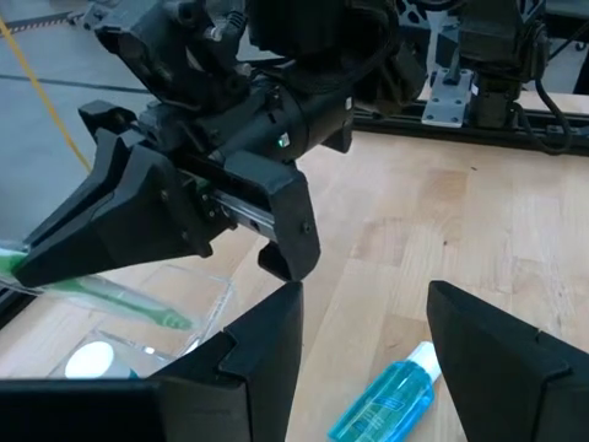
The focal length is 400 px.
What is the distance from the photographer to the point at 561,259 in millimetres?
322

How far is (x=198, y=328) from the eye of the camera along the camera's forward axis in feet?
1.050

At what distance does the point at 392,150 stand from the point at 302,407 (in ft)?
1.078

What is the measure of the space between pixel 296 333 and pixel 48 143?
282.1cm

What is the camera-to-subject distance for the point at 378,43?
22.8 centimetres

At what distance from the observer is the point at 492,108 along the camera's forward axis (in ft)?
1.492

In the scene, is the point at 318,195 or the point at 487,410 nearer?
the point at 487,410

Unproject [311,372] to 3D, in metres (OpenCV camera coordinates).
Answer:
(0.012, 0.106, 0.277)

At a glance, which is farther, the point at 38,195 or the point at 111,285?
the point at 38,195

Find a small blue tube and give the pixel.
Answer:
(388, 395)

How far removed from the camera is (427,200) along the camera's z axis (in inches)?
15.86

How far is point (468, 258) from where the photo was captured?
1.107 ft

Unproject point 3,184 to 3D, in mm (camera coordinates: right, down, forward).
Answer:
(-1493, -186, 2160)

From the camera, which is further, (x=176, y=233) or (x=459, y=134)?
(x=459, y=134)

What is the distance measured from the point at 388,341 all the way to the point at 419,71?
0.629 feet

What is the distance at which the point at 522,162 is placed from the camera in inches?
17.07

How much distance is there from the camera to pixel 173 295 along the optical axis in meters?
0.350

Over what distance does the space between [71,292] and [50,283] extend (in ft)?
0.049
